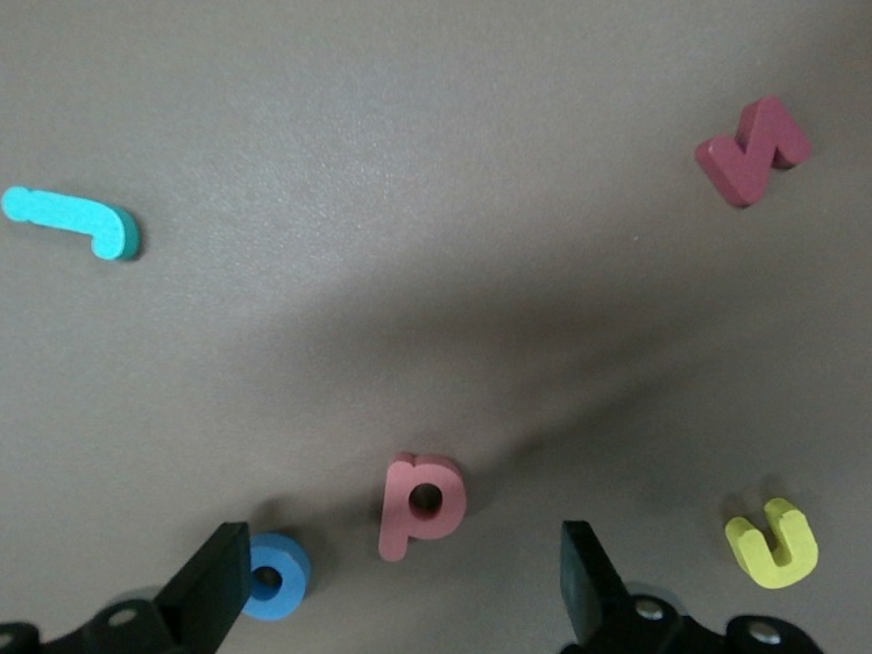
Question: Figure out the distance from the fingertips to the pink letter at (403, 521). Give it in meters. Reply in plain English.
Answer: The gap between the jaw tips and the pink letter at (403, 521) is about 0.006 meters.

